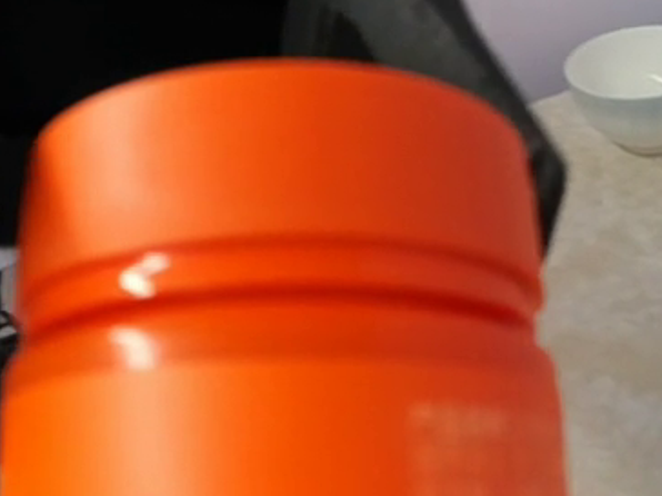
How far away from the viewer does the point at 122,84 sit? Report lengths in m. About 0.150 m.
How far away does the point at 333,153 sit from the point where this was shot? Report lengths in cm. About 6.7 cm.
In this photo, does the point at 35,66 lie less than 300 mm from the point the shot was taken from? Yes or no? Yes.
